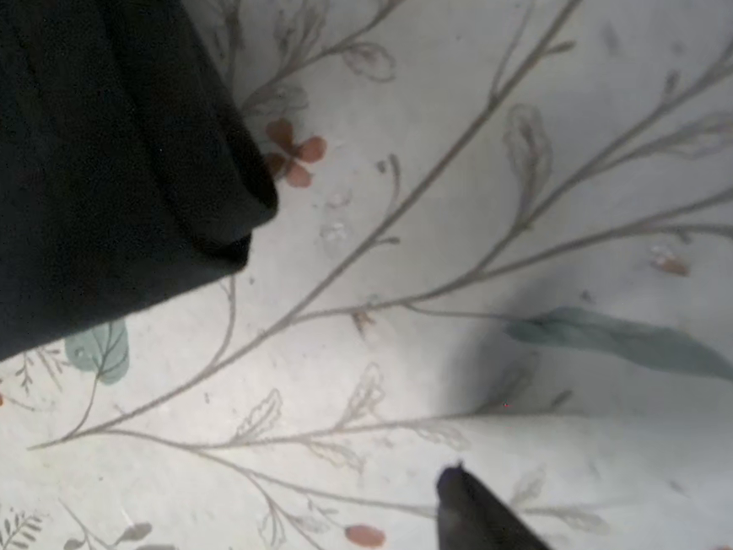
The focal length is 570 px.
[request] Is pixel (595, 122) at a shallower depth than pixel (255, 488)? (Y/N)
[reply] Y.
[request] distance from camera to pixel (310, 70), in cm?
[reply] 9.4
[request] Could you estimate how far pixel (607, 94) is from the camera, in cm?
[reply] 9.3
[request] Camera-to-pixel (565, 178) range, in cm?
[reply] 9.9
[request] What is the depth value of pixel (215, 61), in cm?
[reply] 9.4
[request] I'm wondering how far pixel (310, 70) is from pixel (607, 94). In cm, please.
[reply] 4.3
